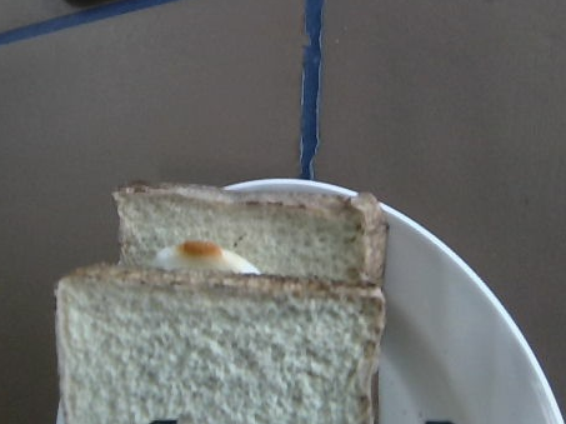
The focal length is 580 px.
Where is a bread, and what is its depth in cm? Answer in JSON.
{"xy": [221, 353], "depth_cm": 17.4}
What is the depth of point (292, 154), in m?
0.263
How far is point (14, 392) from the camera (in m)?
0.310
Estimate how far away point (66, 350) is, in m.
0.185
